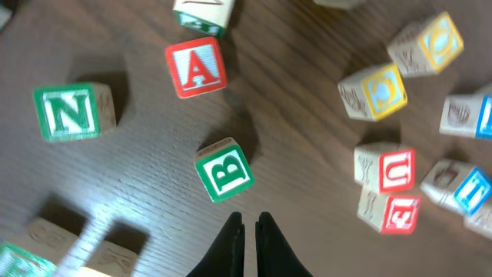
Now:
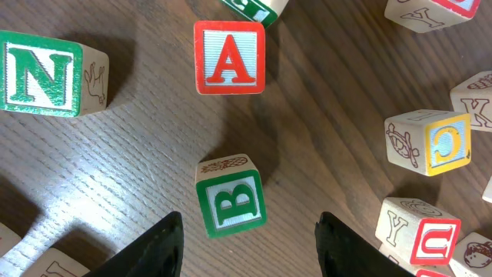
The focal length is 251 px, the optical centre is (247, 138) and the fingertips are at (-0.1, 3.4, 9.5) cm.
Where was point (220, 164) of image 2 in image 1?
[211, 148]
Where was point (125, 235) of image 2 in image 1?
[153, 220]
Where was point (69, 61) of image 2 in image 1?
[85, 98]
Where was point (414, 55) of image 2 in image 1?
[348, 27]
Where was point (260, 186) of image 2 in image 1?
[243, 156]
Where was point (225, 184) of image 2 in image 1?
[216, 160]
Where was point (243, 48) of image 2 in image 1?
[204, 57]
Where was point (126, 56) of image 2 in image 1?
[122, 84]
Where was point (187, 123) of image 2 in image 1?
[179, 123]
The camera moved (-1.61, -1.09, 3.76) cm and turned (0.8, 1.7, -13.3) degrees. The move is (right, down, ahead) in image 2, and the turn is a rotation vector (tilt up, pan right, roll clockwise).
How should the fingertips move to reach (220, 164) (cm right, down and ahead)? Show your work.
Same point in image 1: (211, 148)
Lens distortion: small
Without the rotation = (211, 148) rotated by (-0.8, -1.7, 13.3) degrees = (202, 142)
Parallax in y = 142 - 164 = -22 px
Pixels from centre = 142 - 138 = 4 px
Depth = (focal length * move down - pixels from centre * move ahead) / parallax = (251 * (-1.09) - 4 * 3.76) / (-22) = (-273.59 - 15.04) / (-22) = -288.63 / (-22) = 13.1 cm
Right of the camera = (x - centre x) * depth / focal length = (220 - 247) * 13.1 / 251 = -1.4 cm
Down from the camera = (y - centre y) * depth / focal length = (164 - 138) * 13.1 / 251 = 1.4 cm
From the fingertips = (right, down, depth) - fingertips = (-1.4, 1.4, 13.1) - (-0.1, 3.4, 9.5) = (-1.3, -2.0, 3.6) cm
Would closing now pinch that exact spot? no
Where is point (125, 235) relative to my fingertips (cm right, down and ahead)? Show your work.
Same point in image 1: (153, 220)
Lens distortion: small
Without the rotation = (153, 220) rotated by (-0.8, -1.7, 13.3) degrees = (127, 200)
Parallax in y = 200 - 235 = -35 px
Pixels from centre = 200 - 138 = 62 px
Depth = (focal length * move down - pixels from centre * move ahead) / parallax = (251 * (-1.09) - 62 * 3.76) / (-35) = (-273.59 - 233.12) / (-35) = -506.71 / (-35) = 14.5 cm
Right of the camera = (x - centre x) * depth / focal length = (125 - 247) * 14.5 / 251 = -7.0 cm
Down from the camera = (y - centre y) * depth / focal length = (235 - 138) * 14.5 / 251 = 5.6 cm
From the fingertips = (right, down, depth) - fingertips = (-7.0, 5.6, 14.5) - (-0.1, 3.4, 9.5) = (-6.9, 2.2, 5.0) cm
Would closing now pinch that exact spot? no
